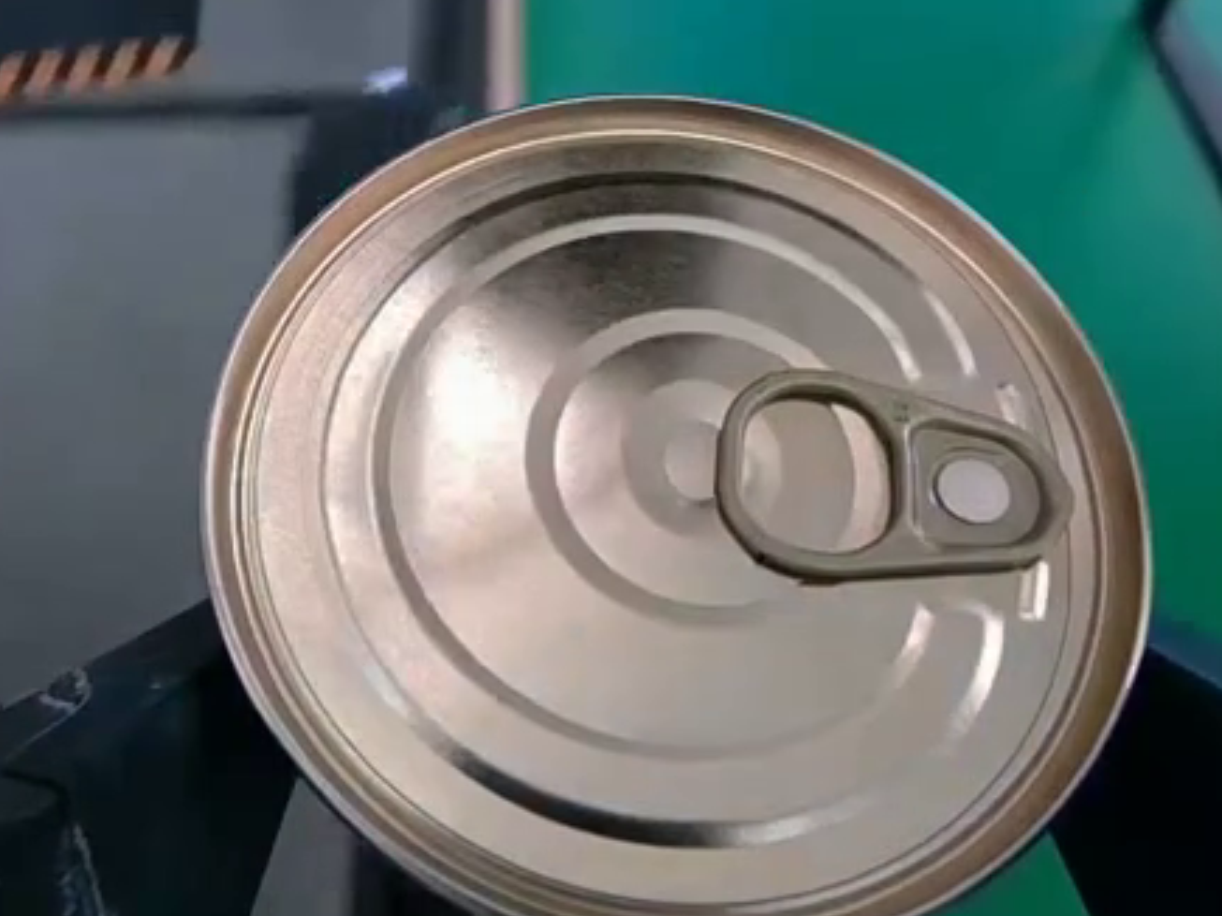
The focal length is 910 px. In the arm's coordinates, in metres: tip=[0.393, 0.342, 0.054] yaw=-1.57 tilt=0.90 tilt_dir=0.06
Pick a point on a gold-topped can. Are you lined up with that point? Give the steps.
Gold-topped can: at (678, 521)
Going straight down, the gripper lands at: (673, 610)
Offset right in the image ≈ 0.000 m
Offset up in the image ≈ -0.003 m
Image right, in the arm's axes = (cos(yaw), sin(yaw)) = (cos(-1.57), sin(-1.57)) = (0.001, -1.000)
Image up, in the arm's axes = (-sin(yaw), cos(yaw)) = (1.000, 0.001)
Move = offset right × image right + offset up × image up = 0.000 × (0.001, -1.000) + (-0.003) × (1.000, 0.001) = (-0.003, 0.000) m
New position = tip + move = (0.393, 0.342) + (-0.003, 0.000) = (0.390, 0.342) m
Length of the move = √((-0.003)² + 0.000²) = 0.003 m
Lined up (within 0.02 m)? 0.003 < 0.02, so yes
